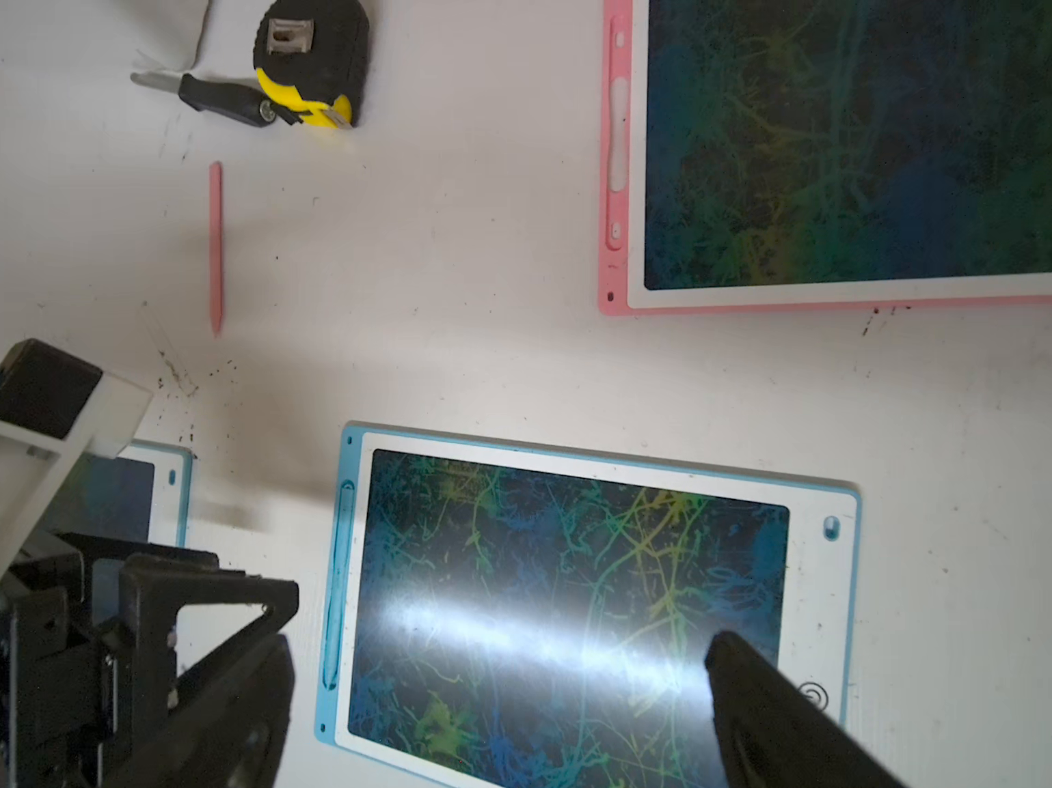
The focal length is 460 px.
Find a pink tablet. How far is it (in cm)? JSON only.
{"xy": [752, 299], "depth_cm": 23.4}
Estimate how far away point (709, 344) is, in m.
0.240
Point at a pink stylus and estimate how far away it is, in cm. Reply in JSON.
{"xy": [215, 249], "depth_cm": 33.3}
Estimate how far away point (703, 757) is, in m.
0.230
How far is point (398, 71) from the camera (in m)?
0.300
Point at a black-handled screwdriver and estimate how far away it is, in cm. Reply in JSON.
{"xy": [220, 95], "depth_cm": 31.8}
